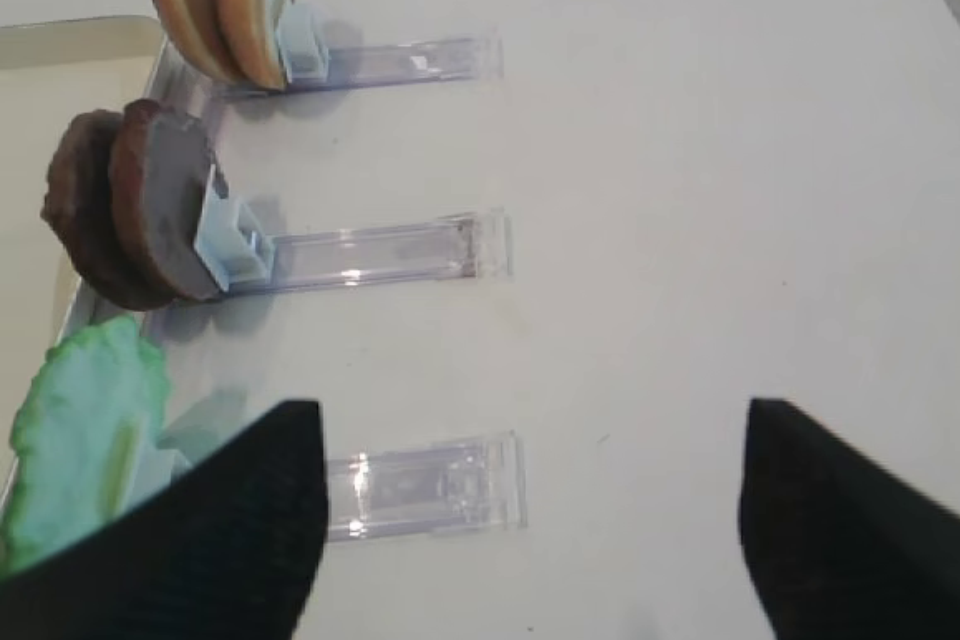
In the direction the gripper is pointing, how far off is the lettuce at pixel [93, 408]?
I'd say 14.1 cm.

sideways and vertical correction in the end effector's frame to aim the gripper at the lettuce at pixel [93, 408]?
It's 15.0 cm left and 7.4 cm down.

